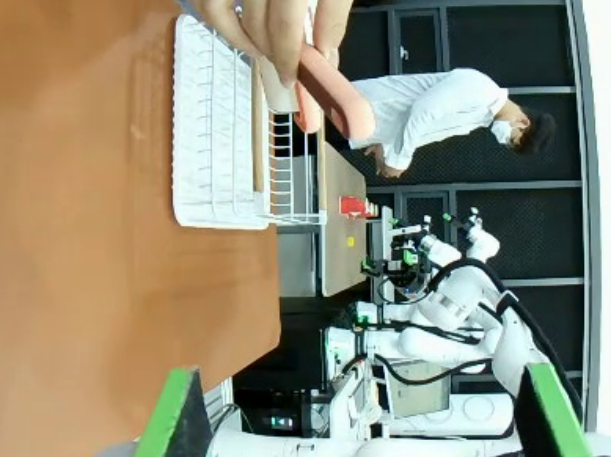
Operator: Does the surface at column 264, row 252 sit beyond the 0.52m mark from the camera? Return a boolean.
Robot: True
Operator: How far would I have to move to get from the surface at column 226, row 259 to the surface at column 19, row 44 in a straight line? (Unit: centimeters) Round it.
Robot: Just about 57cm.
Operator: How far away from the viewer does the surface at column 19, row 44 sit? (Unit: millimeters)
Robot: Around 463mm.
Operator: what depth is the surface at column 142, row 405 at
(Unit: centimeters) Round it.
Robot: Roughly 66cm.
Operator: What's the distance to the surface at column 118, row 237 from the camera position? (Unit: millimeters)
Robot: 637mm from the camera.
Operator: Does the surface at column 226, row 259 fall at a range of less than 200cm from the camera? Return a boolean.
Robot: True
